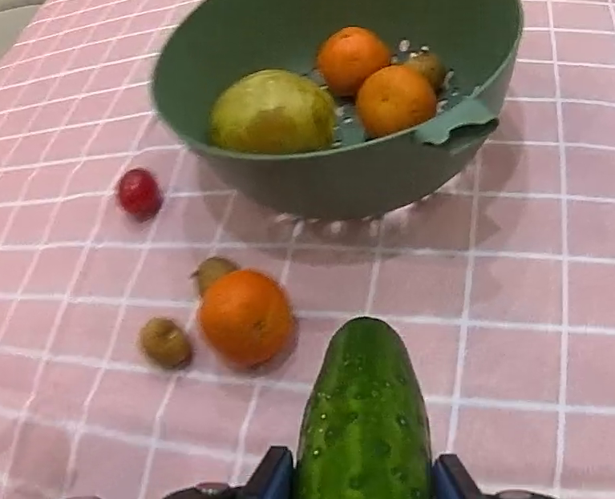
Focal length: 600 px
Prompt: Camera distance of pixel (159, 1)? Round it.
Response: Around 21 inches

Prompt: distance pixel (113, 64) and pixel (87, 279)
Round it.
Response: Around 9 inches

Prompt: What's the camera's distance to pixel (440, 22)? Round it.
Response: Around 14 inches

